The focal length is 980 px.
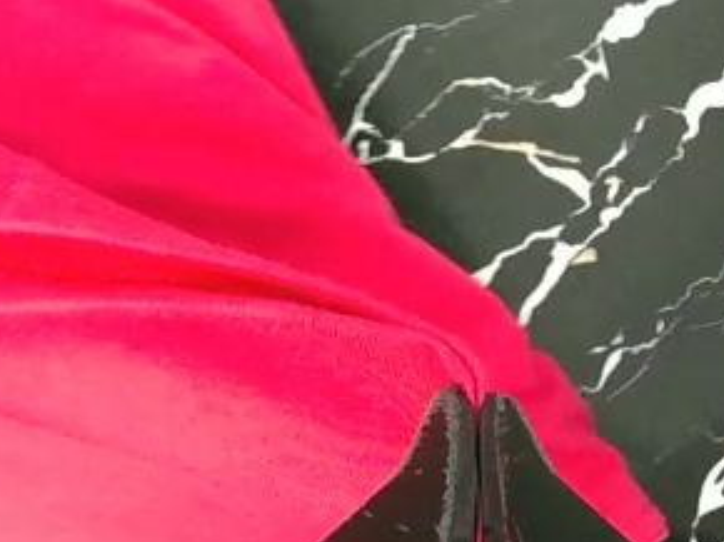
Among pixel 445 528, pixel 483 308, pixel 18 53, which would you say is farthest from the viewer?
pixel 483 308

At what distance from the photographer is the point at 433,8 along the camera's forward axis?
256 millimetres

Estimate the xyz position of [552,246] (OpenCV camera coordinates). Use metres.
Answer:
(0.054, -0.007, 0.270)

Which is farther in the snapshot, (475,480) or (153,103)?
(153,103)

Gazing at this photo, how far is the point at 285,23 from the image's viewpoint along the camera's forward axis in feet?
0.82

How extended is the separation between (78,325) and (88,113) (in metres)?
0.05

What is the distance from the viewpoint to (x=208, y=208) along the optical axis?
0.798 ft

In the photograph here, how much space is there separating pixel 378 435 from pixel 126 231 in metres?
0.07

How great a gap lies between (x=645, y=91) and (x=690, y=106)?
0.58 inches

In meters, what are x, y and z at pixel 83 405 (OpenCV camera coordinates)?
(-0.062, 0.030, 0.228)

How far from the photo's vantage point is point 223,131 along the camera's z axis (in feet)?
0.79

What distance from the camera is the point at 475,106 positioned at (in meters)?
0.26

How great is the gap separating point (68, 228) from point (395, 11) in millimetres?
101

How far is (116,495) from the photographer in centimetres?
23.7

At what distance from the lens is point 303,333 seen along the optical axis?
0.21m

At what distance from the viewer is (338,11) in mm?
253

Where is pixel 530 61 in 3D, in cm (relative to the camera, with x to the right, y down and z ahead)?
(4.6, -5.7, 26.3)

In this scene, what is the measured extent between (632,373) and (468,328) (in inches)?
2.37

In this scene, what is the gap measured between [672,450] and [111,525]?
6.24 inches

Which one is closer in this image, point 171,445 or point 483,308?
point 171,445

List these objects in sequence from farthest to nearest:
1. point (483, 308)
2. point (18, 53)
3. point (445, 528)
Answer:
point (483, 308) > point (18, 53) > point (445, 528)

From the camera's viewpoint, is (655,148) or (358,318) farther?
(655,148)

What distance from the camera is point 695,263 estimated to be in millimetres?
278
